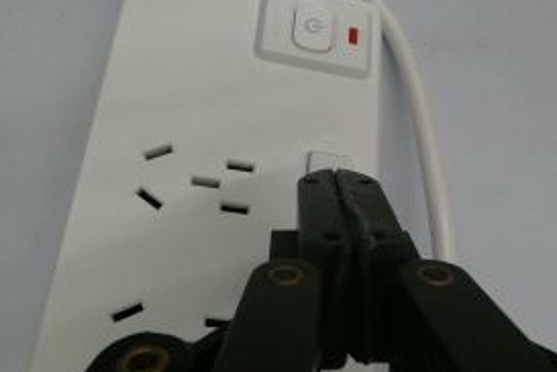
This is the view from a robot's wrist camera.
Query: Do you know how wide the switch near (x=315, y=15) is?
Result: around 0.013 m
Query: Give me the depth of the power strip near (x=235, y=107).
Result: around 0.134 m
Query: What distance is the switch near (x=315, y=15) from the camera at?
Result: around 0.146 m
